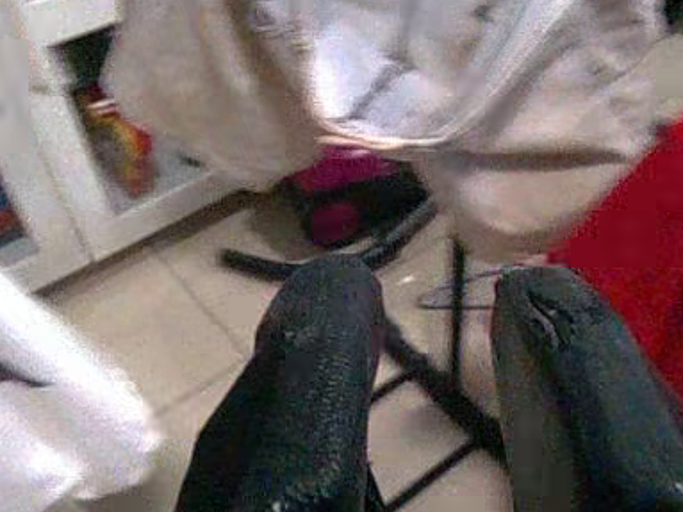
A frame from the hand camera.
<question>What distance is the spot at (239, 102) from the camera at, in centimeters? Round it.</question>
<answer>64 centimeters.</answer>
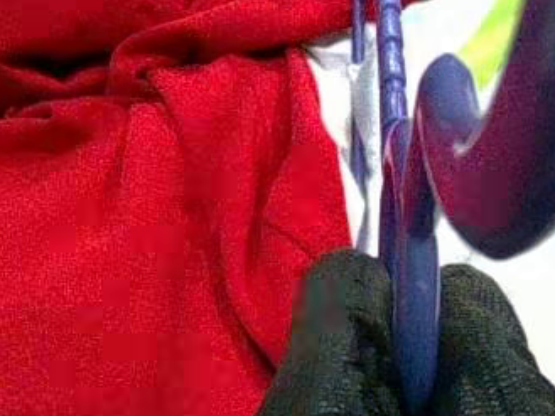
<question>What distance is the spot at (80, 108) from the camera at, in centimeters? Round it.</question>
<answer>20 centimeters.</answer>
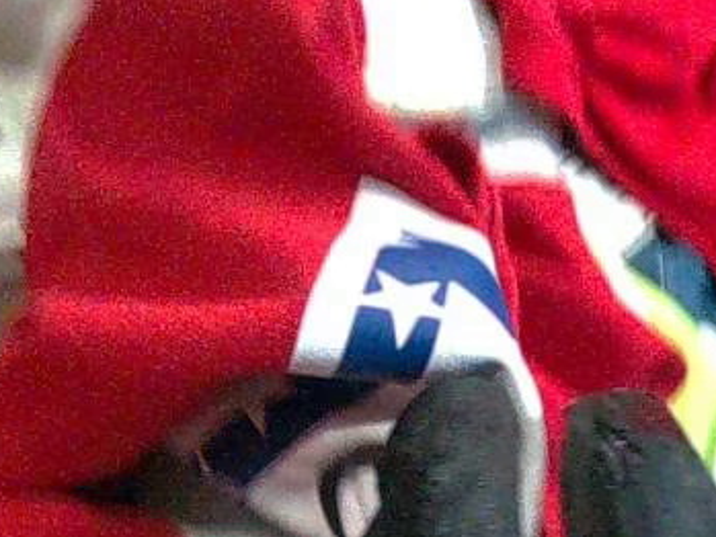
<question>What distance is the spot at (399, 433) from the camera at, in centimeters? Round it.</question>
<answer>8 centimeters.</answer>
